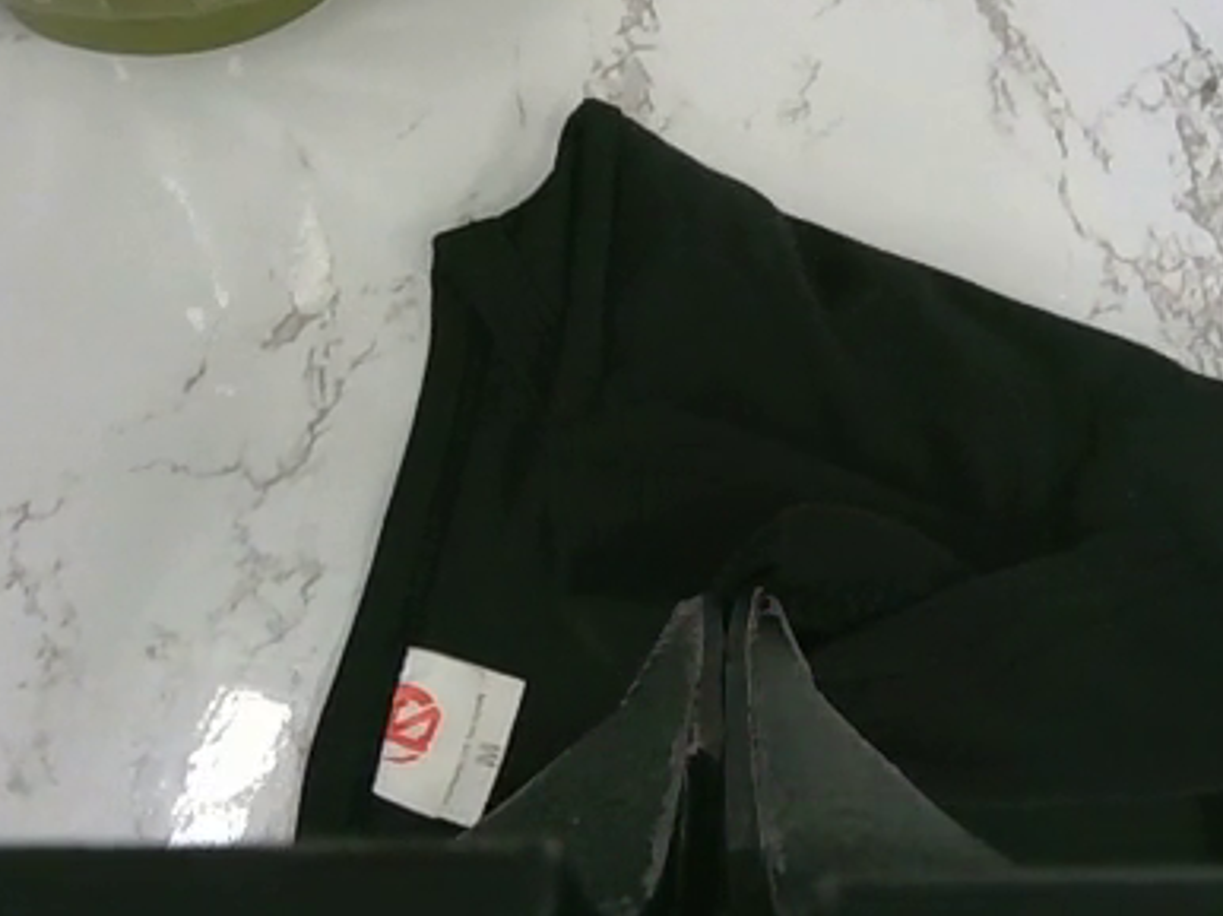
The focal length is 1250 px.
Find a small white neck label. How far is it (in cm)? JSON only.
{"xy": [451, 708], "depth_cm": 25.1}
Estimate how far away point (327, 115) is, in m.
0.28
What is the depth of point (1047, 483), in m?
0.28
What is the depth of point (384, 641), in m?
0.25
